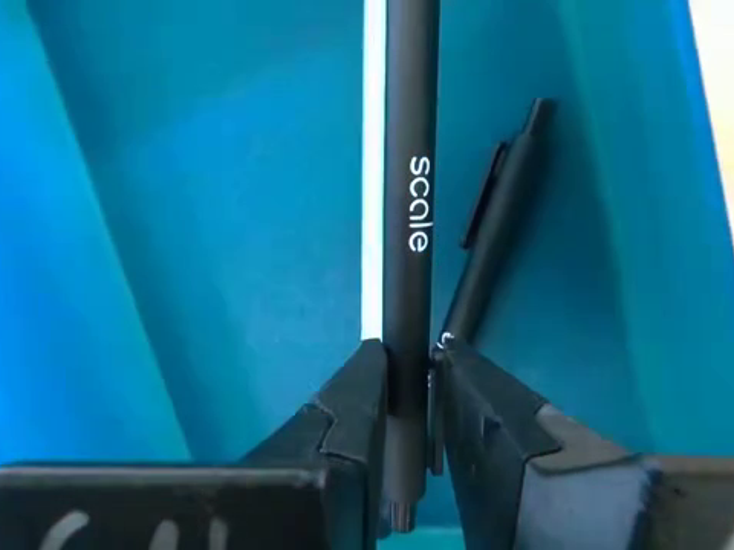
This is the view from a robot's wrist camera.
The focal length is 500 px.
Measured in 3D, the distance from the surface at [710, 338] to the black pen located at [407, 231] is 3 inches.
From the viewpoint of this photo, the surface at [710, 338] is 5 inches away.
Depth-wise, of the surface at [98, 411] and the black pen located at [407, 231], the nearer is the black pen located at [407, 231].
The depth of the surface at [560, 81] is 5 inches.
Measured point to point, the surface at [560, 81] and the surface at [54, 413] are 7 inches apart.
